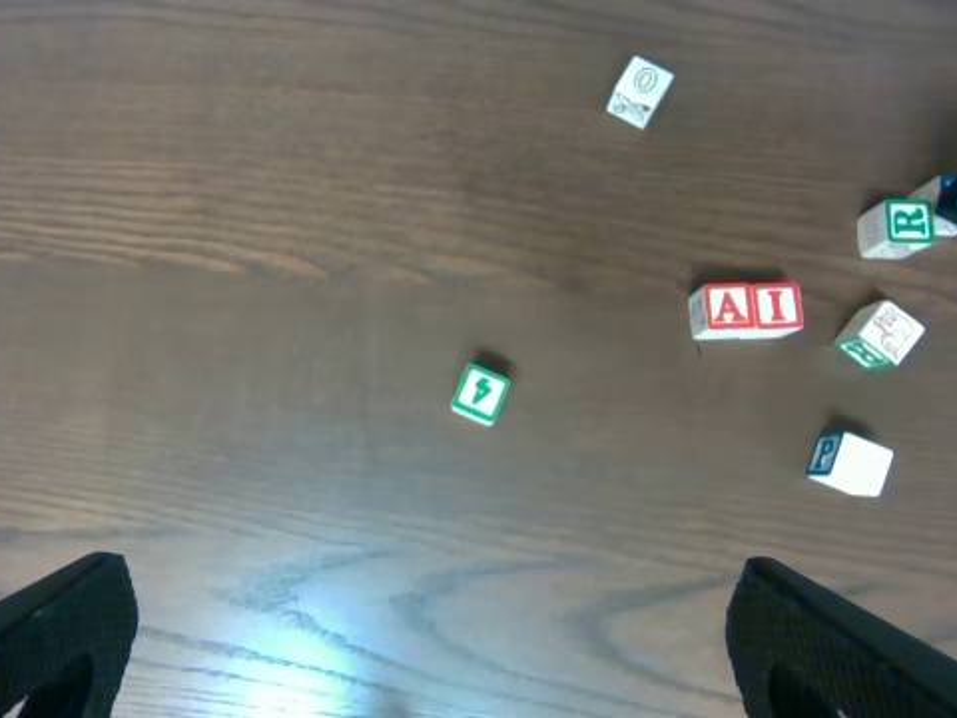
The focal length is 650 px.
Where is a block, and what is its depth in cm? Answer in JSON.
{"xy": [848, 467], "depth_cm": 38.7}
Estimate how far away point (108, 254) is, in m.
0.467
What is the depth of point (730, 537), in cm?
41.2
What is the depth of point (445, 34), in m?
0.482
